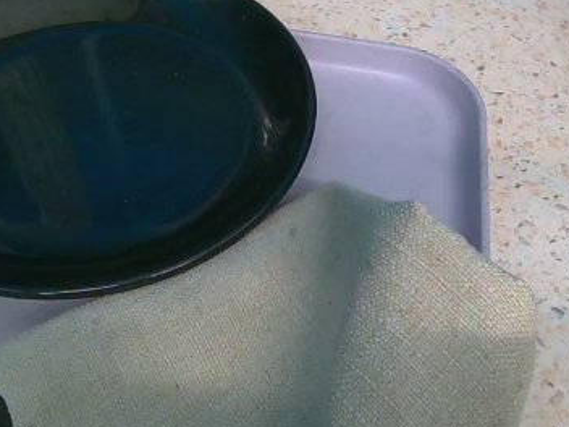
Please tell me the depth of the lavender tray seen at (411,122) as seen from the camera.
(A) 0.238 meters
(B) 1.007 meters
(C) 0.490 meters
(A)
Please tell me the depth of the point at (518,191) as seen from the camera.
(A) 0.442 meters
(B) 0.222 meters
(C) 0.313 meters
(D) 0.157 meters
(B)
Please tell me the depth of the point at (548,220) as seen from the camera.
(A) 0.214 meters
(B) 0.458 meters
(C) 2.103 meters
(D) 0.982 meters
(A)
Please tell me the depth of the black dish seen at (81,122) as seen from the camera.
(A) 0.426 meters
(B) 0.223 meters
(B)
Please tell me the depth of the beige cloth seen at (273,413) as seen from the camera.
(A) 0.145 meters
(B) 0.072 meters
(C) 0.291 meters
(A)
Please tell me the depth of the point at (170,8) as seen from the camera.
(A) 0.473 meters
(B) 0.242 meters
(B)
